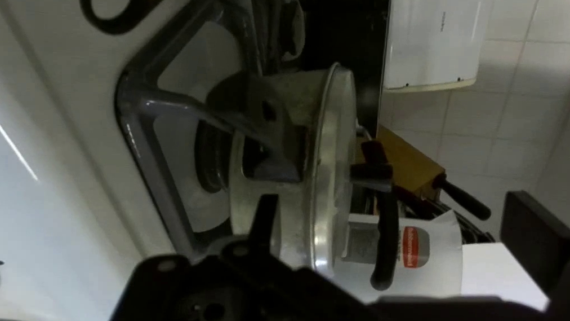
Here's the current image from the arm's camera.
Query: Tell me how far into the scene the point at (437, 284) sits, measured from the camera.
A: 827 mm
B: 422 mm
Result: B: 422 mm
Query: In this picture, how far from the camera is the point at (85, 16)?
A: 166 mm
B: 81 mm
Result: A: 166 mm
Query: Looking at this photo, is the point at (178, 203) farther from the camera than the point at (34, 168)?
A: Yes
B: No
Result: A: Yes
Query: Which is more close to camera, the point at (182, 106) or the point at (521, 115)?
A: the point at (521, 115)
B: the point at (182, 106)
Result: B: the point at (182, 106)
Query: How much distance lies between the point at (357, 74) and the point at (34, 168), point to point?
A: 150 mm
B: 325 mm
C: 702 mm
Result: B: 325 mm
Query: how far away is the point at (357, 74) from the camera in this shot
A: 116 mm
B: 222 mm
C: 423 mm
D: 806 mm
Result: C: 423 mm
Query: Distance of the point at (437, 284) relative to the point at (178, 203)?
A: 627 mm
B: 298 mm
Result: B: 298 mm
